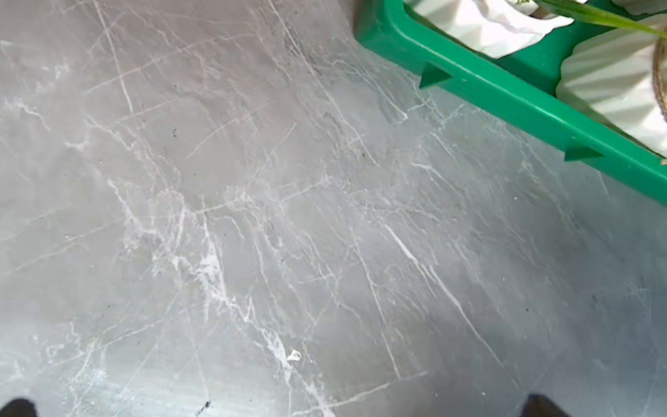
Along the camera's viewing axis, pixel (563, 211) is 378 mm out.
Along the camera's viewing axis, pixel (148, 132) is 253 mm out.
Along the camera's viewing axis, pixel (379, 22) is 247 mm out.
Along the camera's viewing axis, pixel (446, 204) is 335 mm out.
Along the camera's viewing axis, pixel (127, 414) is 256 mm out.
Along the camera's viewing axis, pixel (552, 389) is 375 mm out.
